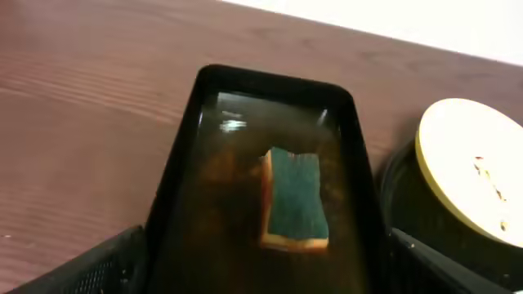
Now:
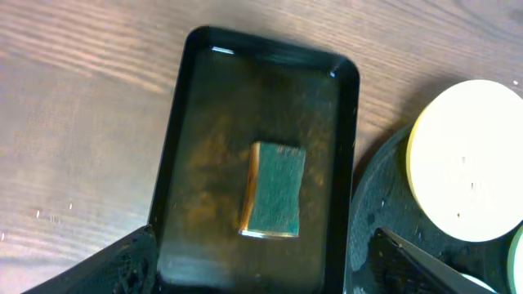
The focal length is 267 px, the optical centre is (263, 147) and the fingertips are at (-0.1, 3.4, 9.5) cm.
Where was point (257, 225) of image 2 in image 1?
[278, 227]
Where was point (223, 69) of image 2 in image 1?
[231, 105]
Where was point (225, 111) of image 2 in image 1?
[233, 136]
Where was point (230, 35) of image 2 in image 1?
[237, 74]
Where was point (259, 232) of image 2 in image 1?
[282, 235]
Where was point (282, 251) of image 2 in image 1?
[312, 273]
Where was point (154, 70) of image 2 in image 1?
[166, 108]
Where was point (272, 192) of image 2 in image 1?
[290, 195]
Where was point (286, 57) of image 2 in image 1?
[286, 94]
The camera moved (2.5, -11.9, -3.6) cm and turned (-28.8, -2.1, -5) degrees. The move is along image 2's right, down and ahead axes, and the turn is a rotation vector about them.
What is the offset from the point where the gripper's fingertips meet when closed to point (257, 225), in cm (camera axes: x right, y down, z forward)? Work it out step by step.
Same point in image 1: (278, 227)
Lens distortion: small
Corrected for the turn = (278, 227) rotated by (28.8, 2.1, 5) degrees = (287, 91)
Parallax in y = 91 − 225 = -134 px
Pixels from centre = 91 − 147 = -56 px
Depth = (focal length × move down − pixels from centre × move ahead) ÷ parallax = (267 × (-11.9) − (-56) × (-3.6)) ÷ (-134) = (-3177.3 − 201.6) ÷ (-134) = -3378.9 ÷ (-134) = 25.2 cm
Right of the camera = (x − centre x) × depth ÷ focal length = (257 − 263) × 25.2 ÷ 267 = -0.6 cm
Down from the camera = (y − centre y) × depth ÷ focal length = (225 − 147) × 25.2 ÷ 267 = 7.4 cm
From the fingertips = (right, down, depth) − fingertips = (-0.6, 7.4, 25.2) − (-0.1, 3.4, 9.5) = (-0.5, 4.0, 15.7) cm
Between the fingers? no
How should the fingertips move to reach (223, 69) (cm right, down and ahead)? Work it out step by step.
Same point in image 1: (231, 105)
Lens distortion: small
Corrected for the turn = (231, 105) rotated by (28.8, 2.1, 5) degrees = (246, -62)
Parallax in y = -62 − 69 = -131 px
Pixels from centre = -62 − 147 = -209 px
Depth = (focal length × move down − pixels from centre × move ahead) ÷ parallax = (267 × (-11.9) − (-209) × (-3.6)) ÷ (-131) = (-3177.3 − 752.4) ÷ (-131) = -3929.7 ÷ (-131) = 30.0 cm
Right of the camera ≈ -4.6 cm
Down from the camera ≈ -8.9 cm
From the fingertips = (right, down, depth) − fingertips = (-4.6, -8.9, 30.0) − (-0.1, 3.4, 9.5) = (-4.5, -12.3, 20.5) cm
Between the fingers? no
